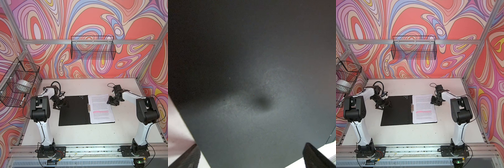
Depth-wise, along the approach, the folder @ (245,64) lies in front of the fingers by 0.012 meters.
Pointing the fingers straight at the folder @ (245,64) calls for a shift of 0.002 meters to the left and 0.071 meters up.
